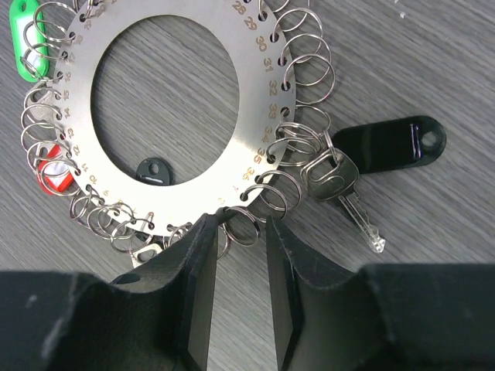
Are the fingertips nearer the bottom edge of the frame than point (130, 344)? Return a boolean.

false

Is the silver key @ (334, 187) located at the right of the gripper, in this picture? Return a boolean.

true

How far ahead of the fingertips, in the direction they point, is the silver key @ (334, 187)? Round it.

1 centimetre

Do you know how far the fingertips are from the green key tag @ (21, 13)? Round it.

18 centimetres

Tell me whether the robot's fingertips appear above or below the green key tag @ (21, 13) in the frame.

below

